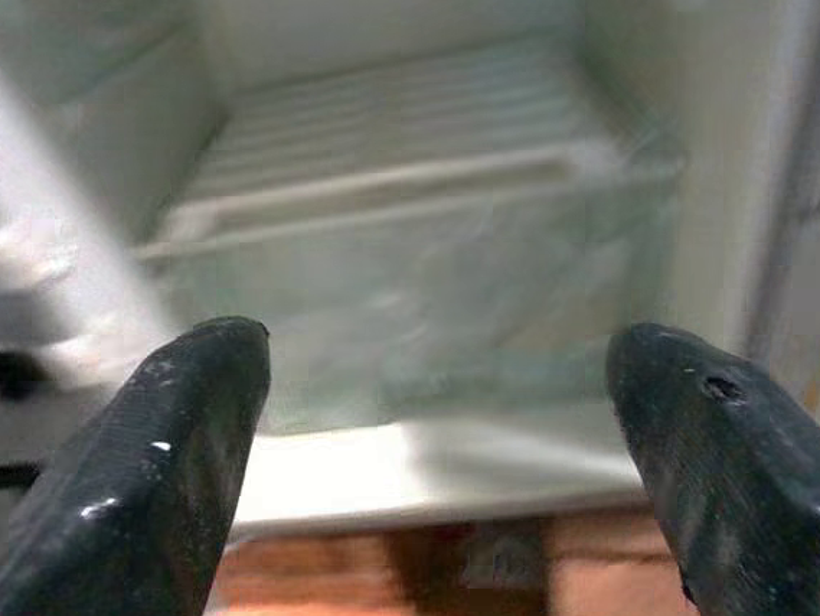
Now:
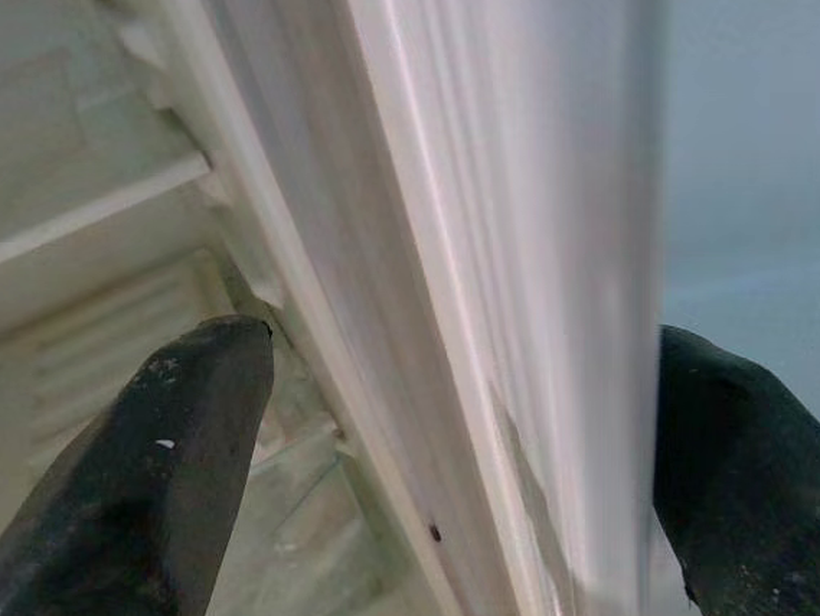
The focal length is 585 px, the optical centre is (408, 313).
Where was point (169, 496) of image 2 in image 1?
on the gripper
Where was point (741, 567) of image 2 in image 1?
on the gripper
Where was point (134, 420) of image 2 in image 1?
on the gripper
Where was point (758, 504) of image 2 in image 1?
on the gripper
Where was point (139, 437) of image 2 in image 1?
on the gripper
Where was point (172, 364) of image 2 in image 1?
on the gripper
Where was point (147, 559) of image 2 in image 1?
on the gripper
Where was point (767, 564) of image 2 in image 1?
on the gripper
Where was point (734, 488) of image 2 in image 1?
on the gripper
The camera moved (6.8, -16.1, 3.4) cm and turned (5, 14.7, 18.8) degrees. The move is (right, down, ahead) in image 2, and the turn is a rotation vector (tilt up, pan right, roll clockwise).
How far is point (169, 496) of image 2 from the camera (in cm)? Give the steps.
In image 1: it moves with the camera, so can't triangulate
Depth ≈ 6.1 cm
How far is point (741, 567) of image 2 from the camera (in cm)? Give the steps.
In image 1: it moves with the camera, so can't triangulate
Depth ≈ 6.7 cm
